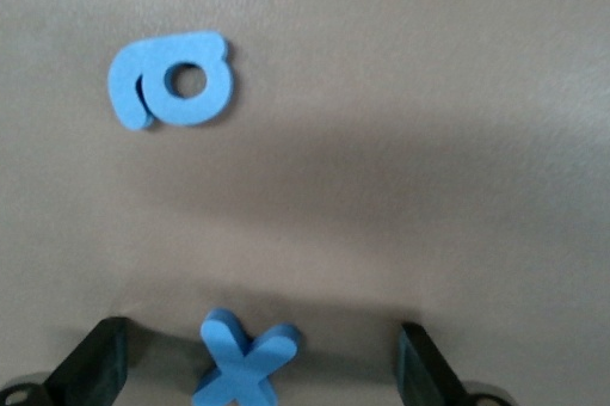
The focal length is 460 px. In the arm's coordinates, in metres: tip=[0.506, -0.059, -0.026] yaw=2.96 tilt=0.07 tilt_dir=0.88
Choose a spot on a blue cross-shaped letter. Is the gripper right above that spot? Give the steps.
Blue cross-shaped letter: pixel (246, 362)
Where the gripper would land: (262, 344)
Offset right in the picture ~ -0.002 m
Offset up in the picture ~ 0.009 m (measured in the arm's xy plane; from this camera angle, the point appears below the landing spot)
Picture right, in the arm's axes = (cos(yaw), sin(yaw)) = (cos(2.96), sin(2.96)) = (-0.984, 0.181)
Picture up, in the arm's axes = (-sin(yaw), cos(yaw)) = (-0.181, -0.984)
Move = offset right * picture right + offset up * picture up = -0.002 * (-0.984, 0.181) + 0.009 * (-0.181, -0.984) = (0.000, -0.009) m
Target = tip + move = (0.506, -0.059) + (0.000, -0.009) = (0.506, -0.068) m
Length of the move = sqrt(0.000**2 + (-0.009)**2) = 0.009 m
Lined up (within 0.02 m)? 0.009 < 0.02, so yes
